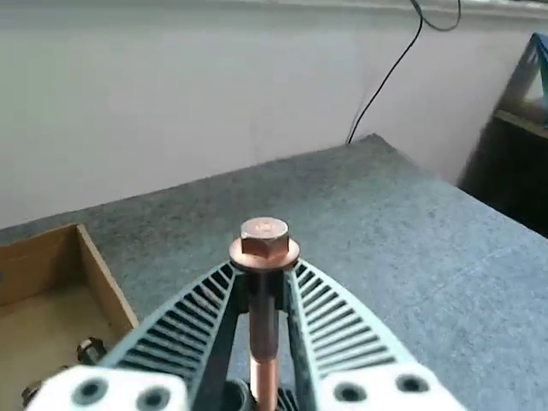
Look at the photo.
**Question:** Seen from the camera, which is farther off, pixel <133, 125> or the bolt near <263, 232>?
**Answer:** Pixel <133, 125>.

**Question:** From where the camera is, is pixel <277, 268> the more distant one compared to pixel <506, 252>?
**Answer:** No.

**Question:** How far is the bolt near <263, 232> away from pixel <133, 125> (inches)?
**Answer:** 14.2 inches.

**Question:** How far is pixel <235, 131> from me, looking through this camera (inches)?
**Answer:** 20.0 inches.

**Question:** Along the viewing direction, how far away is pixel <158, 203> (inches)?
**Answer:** 18.3 inches.

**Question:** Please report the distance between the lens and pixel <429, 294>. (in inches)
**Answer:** 16.7 inches.

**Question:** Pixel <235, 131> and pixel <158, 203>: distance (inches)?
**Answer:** 5.4 inches.

